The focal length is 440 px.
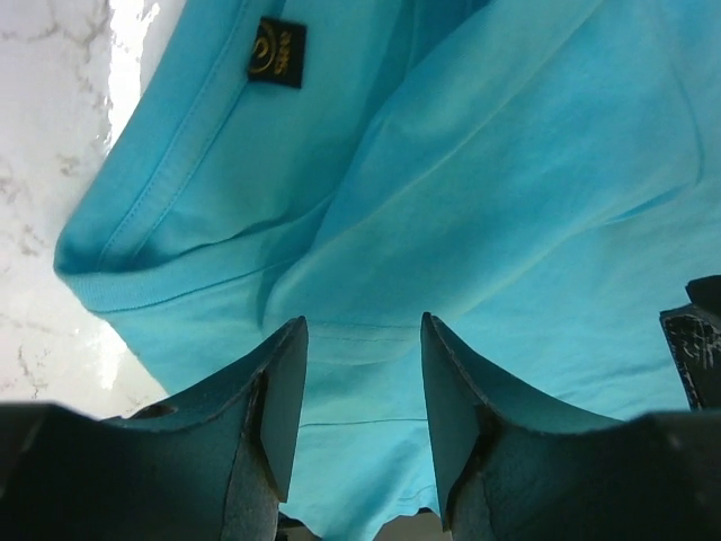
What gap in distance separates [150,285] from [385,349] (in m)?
0.103

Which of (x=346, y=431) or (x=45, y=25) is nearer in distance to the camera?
(x=45, y=25)

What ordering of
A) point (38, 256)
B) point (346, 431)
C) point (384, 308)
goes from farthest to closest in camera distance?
point (346, 431)
point (384, 308)
point (38, 256)

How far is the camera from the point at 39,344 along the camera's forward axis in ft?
0.549

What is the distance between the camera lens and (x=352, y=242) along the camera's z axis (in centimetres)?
16.3

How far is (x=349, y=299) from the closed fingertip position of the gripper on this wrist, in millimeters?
30

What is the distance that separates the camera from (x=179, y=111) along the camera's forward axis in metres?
0.130

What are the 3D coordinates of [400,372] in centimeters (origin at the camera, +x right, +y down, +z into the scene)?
(1.8, 5.2, 23.1)

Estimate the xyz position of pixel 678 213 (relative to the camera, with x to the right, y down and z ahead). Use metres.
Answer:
(0.154, -0.029, 0.216)

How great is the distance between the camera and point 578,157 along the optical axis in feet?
0.543

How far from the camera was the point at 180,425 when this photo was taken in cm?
6.0

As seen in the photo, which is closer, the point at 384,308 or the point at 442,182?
the point at 442,182

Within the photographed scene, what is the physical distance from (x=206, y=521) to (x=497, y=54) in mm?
130

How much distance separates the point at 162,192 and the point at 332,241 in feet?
0.192

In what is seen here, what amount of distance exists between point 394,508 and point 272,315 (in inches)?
8.27

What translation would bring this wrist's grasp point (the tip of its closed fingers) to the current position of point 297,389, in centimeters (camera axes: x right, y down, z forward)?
(-1.8, 1.5, -2.3)

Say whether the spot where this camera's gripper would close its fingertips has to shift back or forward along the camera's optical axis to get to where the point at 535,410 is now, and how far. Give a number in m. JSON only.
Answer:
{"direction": "back", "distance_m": 0.074}

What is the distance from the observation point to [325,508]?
29.2cm

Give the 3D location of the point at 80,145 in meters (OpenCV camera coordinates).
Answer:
(-0.086, -0.038, 0.131)

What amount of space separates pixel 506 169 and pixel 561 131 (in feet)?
0.077

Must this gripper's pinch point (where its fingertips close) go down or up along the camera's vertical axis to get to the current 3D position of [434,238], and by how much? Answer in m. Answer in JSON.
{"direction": "up", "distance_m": 0.032}

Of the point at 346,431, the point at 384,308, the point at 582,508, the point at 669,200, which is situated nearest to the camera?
the point at 582,508

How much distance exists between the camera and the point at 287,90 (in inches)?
4.98

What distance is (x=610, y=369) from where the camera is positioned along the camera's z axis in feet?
0.939

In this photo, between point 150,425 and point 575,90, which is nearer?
point 150,425

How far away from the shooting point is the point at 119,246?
14.8 centimetres

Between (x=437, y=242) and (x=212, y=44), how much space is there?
101 millimetres
